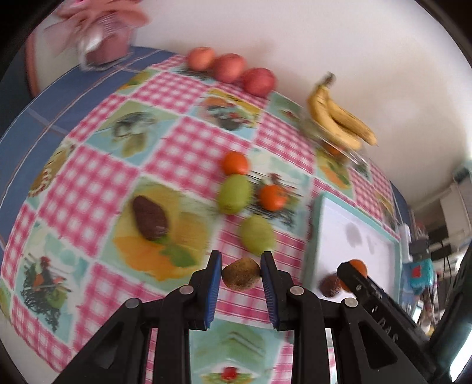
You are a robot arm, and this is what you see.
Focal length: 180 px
<question>in camera coordinates (x right, y down, z forward), what is the position of the tangerine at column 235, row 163? use meters.</question>
<answer>(-0.005, -0.056, 0.224)</answer>
<question>Write the position of the green pear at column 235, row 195 relative to the camera as x, y, z, in meters, using the axes x right, y down, z forward.</question>
<answer>(-0.004, -0.014, 0.202)</answer>
